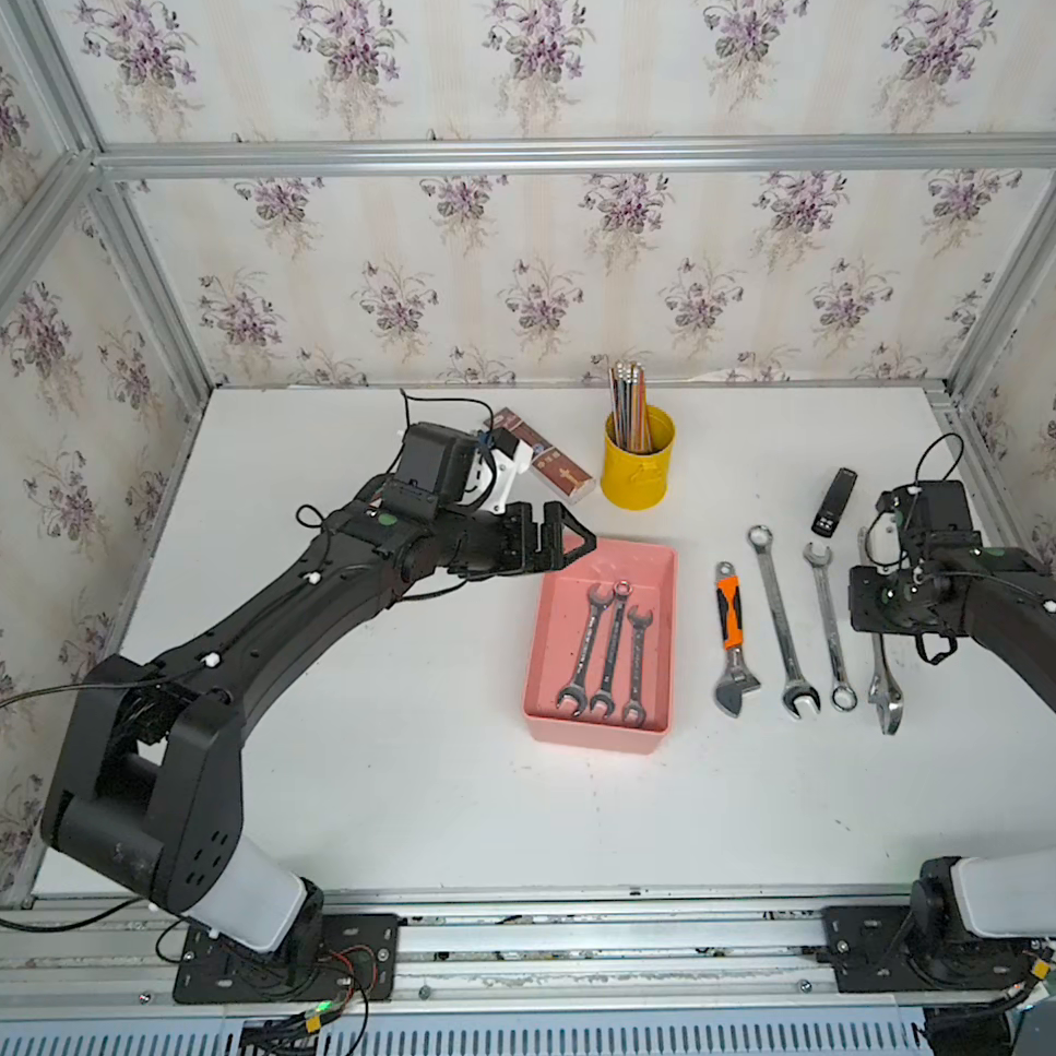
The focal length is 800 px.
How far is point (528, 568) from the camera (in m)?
0.737
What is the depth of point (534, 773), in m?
0.864
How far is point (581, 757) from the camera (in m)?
0.872
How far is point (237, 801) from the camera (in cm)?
46.4
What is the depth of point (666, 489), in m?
1.103
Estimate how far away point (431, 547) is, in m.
0.655
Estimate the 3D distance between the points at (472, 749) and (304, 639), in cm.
32.3
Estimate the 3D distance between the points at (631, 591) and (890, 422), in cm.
51.3
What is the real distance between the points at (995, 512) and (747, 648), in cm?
44.4
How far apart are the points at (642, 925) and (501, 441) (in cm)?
48.8
